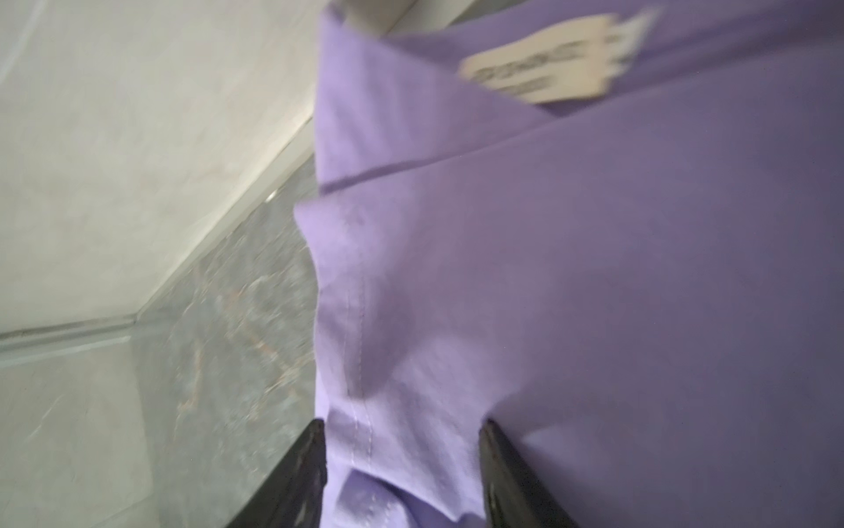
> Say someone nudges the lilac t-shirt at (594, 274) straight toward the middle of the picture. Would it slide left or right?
left
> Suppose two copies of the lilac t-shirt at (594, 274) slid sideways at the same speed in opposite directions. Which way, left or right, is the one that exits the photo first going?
right
